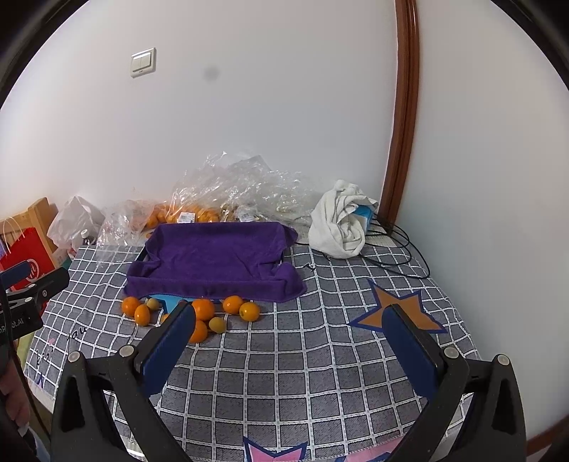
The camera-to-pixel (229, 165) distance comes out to 23.9 in.
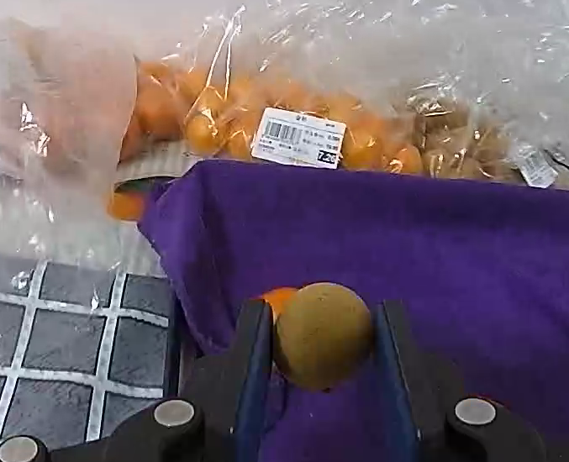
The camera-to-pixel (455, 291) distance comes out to 11.1 in.
